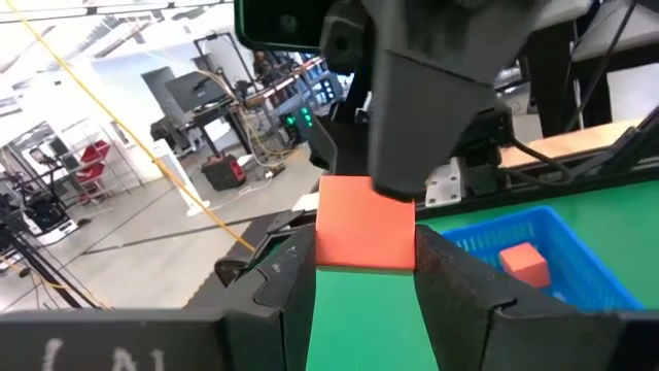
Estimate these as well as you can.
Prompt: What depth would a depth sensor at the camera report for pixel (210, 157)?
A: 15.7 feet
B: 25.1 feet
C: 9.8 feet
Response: A

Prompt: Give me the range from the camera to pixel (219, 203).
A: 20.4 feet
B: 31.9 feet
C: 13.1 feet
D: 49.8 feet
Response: C

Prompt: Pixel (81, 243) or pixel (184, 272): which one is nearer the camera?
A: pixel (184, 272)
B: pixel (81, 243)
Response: A

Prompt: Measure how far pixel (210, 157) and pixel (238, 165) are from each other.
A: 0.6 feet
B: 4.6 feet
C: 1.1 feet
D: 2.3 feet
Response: D

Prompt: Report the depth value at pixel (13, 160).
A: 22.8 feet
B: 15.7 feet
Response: B

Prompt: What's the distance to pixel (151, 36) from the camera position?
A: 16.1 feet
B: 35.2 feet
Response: A

